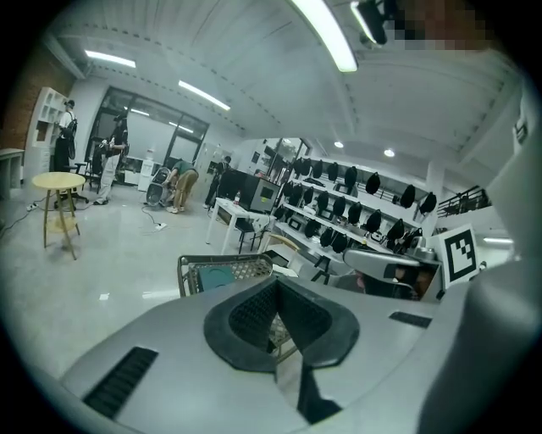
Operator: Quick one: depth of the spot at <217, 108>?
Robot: It's roughly 2.897 m from the lens.
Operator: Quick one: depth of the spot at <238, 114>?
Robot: It's roughly 3.003 m from the lens.
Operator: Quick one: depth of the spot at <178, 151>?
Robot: It's roughly 3.181 m from the lens.
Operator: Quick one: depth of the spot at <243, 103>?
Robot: It's roughly 2.411 m from the lens.
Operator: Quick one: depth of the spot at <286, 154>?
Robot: It's roughly 6.410 m from the lens.
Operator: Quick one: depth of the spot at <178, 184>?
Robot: It's roughly 2.322 m from the lens.
